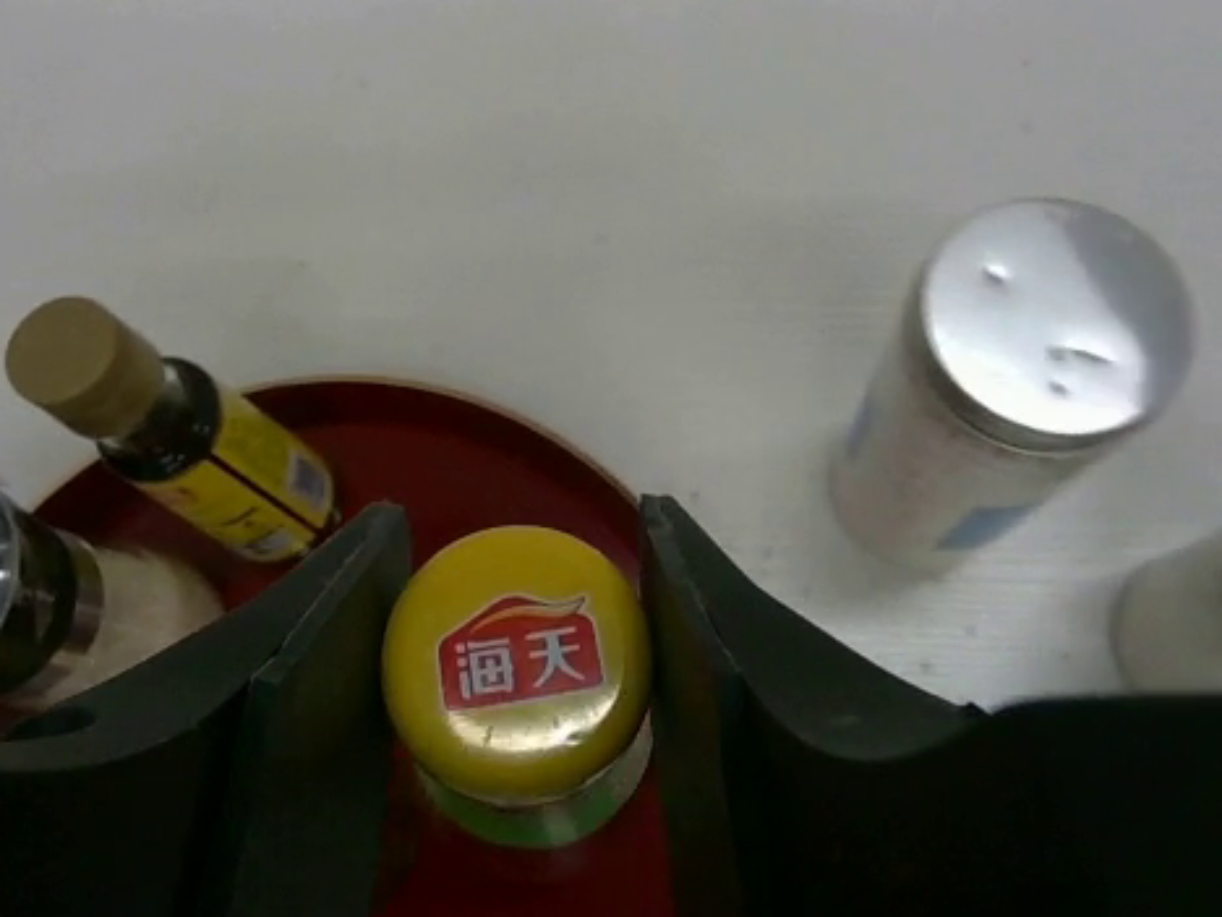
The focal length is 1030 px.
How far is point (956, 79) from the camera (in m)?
0.42
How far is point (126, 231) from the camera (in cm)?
43.8
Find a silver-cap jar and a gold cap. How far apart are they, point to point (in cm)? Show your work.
Silver-cap jar: pixel (1043, 340), depth ≈ 22.2 cm
Gold cap: pixel (79, 361), depth ≈ 24.0 cm
Difference in the image plane ≈ 21.8 cm
Depth difference = 24.0 − 22.2 = 1.8 cm
Straight-line distance = √(difference in the image plane² + depth difference²) = √(21.8² + 1.8²) = 21.9 cm
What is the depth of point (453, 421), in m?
0.38
